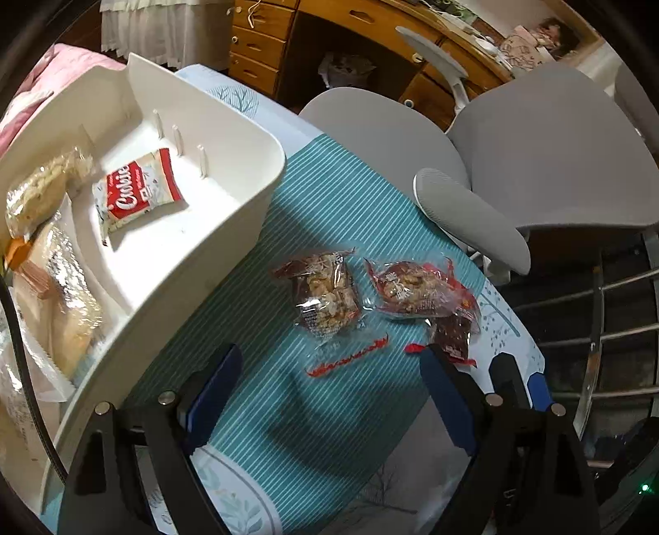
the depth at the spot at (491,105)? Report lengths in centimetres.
40.4 cm.
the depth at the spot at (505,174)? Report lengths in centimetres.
37.6 cm.
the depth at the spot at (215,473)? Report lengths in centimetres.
12.9 cm.
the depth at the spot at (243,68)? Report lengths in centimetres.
82.1 cm.
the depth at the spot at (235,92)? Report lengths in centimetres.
20.7 cm.
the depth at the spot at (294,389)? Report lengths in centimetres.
16.2 cm.
